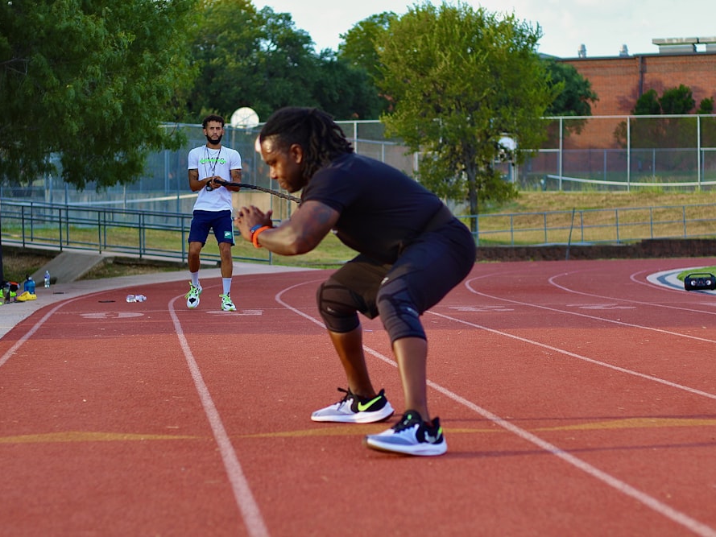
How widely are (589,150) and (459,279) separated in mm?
42679

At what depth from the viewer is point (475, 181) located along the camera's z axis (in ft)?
114

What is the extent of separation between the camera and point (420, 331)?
4.96 m

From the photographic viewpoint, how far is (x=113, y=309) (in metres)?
13.3

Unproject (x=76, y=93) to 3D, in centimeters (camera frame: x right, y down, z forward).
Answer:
(-415, -257, 1556)

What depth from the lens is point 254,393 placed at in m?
6.82

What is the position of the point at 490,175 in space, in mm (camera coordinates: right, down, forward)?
(4380, -3080, 34942)

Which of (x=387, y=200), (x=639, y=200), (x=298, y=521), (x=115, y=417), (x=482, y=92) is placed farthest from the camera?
(x=639, y=200)

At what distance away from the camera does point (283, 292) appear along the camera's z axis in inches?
658

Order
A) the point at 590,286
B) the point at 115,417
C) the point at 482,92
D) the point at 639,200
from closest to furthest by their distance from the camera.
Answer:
the point at 115,417 → the point at 590,286 → the point at 482,92 → the point at 639,200

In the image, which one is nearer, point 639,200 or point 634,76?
point 639,200

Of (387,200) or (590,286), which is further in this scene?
(590,286)

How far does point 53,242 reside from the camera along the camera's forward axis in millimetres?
26113

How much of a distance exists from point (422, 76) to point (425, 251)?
96.2ft

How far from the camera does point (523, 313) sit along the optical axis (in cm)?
1302

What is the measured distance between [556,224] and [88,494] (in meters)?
37.9

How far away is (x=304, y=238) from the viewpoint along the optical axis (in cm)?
476

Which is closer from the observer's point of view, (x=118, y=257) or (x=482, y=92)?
(x=118, y=257)

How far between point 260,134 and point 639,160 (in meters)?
43.2

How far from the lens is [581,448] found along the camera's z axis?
5.17 meters

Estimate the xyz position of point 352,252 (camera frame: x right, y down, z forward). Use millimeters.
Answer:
(-179, -510, 33531)

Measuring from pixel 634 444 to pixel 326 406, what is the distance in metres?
1.90

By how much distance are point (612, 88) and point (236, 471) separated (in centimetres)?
7065
